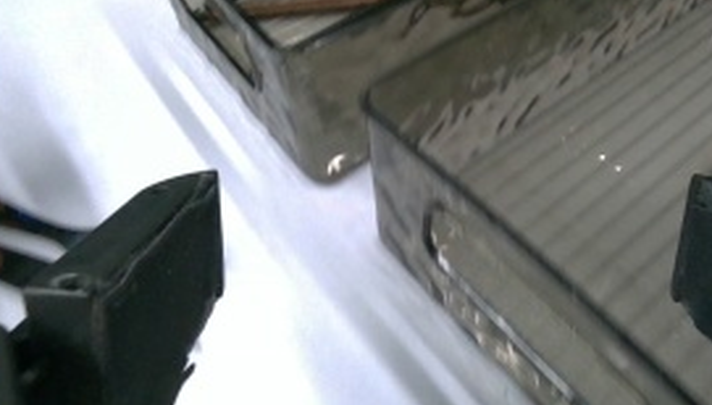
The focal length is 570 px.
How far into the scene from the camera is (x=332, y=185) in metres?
0.25

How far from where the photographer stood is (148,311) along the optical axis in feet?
0.24

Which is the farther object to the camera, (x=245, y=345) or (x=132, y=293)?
(x=245, y=345)

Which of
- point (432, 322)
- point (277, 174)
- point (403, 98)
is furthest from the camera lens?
point (277, 174)

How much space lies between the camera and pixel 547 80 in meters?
0.24

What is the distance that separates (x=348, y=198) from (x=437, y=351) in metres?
0.07

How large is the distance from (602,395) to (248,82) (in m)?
0.18

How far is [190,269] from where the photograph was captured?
0.08m

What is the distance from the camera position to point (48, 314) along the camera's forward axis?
63mm

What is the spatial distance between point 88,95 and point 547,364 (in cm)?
25.2

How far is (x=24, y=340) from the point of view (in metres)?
0.06

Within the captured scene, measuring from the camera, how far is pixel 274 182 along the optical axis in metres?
0.25

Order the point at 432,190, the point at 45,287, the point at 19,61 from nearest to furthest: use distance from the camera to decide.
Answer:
the point at 45,287 < the point at 432,190 < the point at 19,61

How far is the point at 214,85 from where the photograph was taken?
29.1 centimetres

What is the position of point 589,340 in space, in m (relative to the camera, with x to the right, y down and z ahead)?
(0.055, 0.033, 0.135)

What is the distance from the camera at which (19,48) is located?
32.0 centimetres

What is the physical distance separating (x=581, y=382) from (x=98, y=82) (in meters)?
0.27

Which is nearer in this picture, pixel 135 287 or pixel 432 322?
pixel 135 287

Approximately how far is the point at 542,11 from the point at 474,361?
5.09 inches

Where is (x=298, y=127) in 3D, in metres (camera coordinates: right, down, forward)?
(-0.022, -0.029, 0.220)

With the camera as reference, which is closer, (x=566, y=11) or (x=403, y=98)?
(x=403, y=98)

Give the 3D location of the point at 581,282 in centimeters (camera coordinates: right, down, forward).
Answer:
(8.5, 3.0, 21.2)
